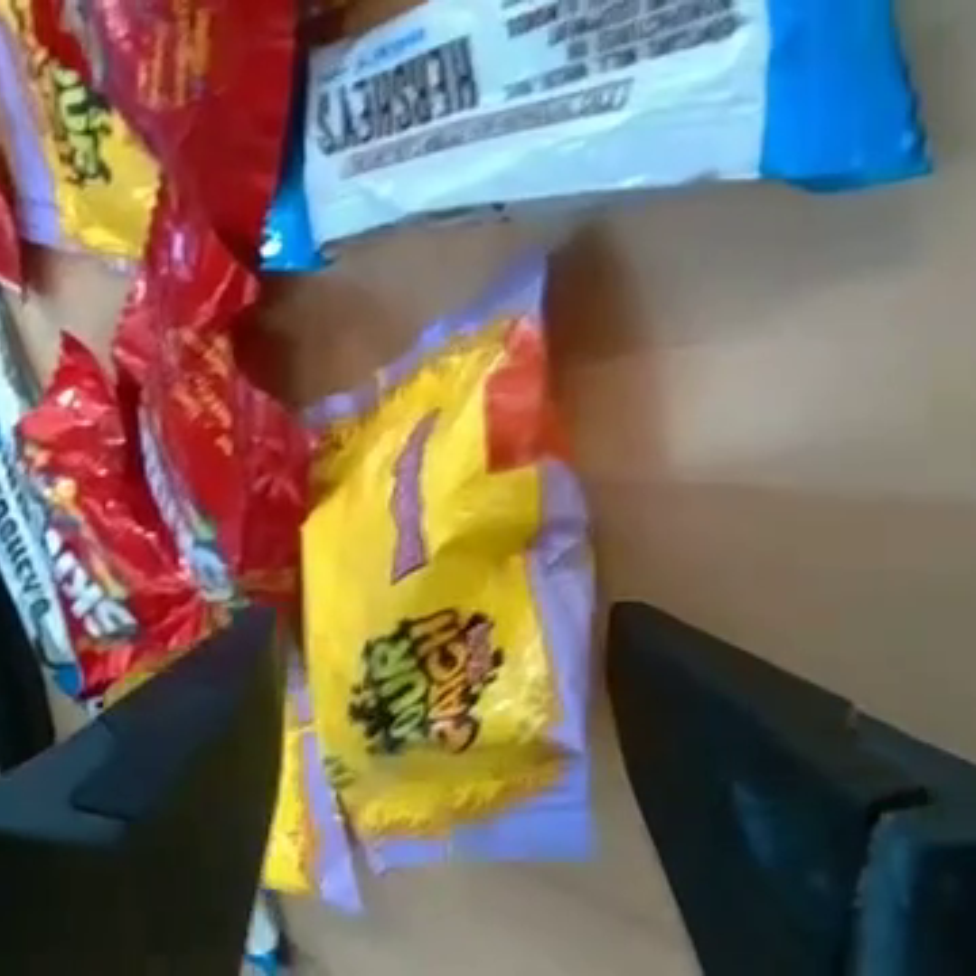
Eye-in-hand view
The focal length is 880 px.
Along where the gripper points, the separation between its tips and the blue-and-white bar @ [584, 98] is 1.3cm.
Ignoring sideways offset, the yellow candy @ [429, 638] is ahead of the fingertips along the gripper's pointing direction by 0.7cm.
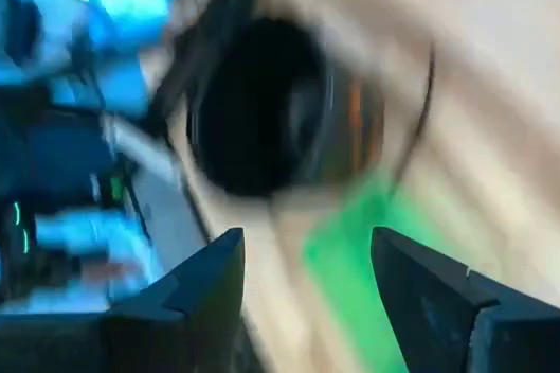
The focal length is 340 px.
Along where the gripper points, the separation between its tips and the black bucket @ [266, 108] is 32.0cm.
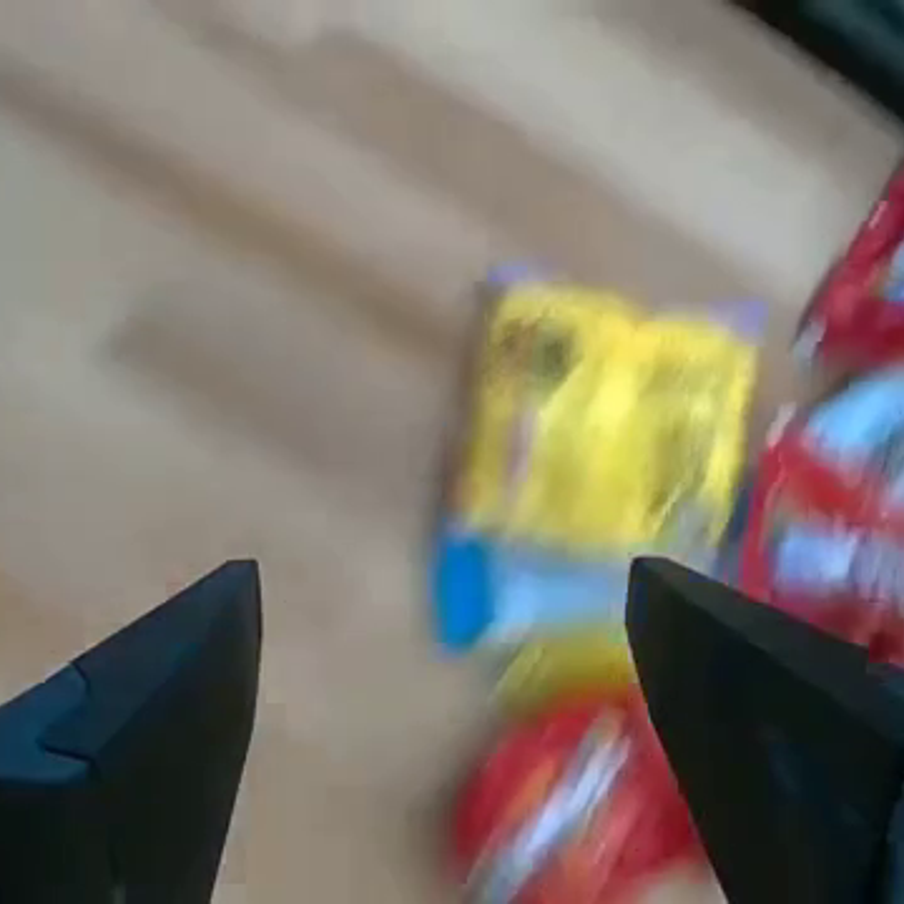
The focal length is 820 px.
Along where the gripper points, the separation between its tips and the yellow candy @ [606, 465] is 11.3cm.
